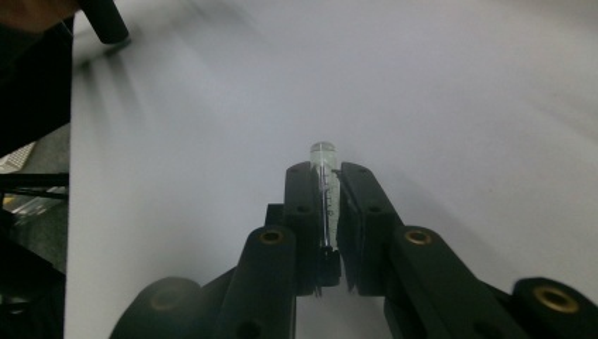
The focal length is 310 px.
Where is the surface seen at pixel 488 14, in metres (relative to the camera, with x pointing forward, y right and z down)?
(0.173, 0.108, -0.088)

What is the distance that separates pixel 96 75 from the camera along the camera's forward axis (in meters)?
0.25

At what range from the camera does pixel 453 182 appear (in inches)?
4.90

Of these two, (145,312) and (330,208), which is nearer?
(145,312)

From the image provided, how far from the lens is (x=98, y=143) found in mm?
202

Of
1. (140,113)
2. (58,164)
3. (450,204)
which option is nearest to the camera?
(450,204)

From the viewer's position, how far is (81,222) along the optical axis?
16.6 cm

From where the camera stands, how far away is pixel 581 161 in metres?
0.12

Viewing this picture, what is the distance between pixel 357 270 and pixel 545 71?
0.14 m

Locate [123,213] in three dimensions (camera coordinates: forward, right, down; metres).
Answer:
(0.161, -0.093, 0.024)

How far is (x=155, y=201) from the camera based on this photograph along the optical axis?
0.525 feet

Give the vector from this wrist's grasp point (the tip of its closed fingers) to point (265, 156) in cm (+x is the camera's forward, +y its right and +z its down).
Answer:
(4.5, -2.6, -1.3)

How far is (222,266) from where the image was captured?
12.8 centimetres

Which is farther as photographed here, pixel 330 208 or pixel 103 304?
pixel 103 304

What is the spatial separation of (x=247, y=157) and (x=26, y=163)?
1.69 metres

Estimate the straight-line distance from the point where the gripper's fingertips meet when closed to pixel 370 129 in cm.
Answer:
5.3

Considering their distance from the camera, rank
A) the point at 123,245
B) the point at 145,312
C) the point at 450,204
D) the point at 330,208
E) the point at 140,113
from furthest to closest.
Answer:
the point at 140,113 → the point at 123,245 → the point at 450,204 → the point at 330,208 → the point at 145,312

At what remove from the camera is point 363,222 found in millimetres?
74

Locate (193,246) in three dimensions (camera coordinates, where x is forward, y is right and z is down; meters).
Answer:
(0.139, -0.048, 0.035)

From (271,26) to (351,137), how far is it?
126mm

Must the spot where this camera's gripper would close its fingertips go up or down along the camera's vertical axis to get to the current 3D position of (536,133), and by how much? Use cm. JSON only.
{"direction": "up", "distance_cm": 2.1}

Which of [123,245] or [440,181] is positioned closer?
[440,181]

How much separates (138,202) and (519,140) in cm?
18.3

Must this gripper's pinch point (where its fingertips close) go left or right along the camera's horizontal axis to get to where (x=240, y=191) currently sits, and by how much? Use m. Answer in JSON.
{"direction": "left", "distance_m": 0.037}

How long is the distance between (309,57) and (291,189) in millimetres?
131

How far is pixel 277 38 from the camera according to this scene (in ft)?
0.70

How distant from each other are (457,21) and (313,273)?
0.17 m
